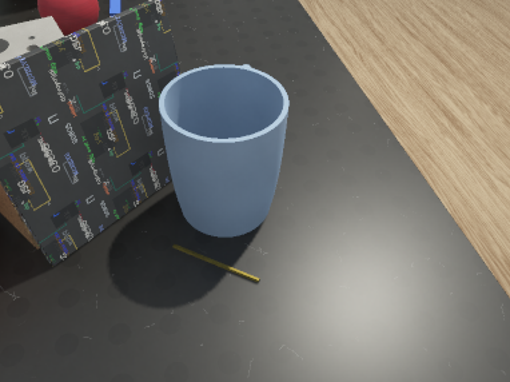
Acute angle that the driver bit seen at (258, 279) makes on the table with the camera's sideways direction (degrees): 24
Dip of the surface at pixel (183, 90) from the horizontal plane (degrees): 90
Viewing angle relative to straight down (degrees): 42
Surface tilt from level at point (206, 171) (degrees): 89
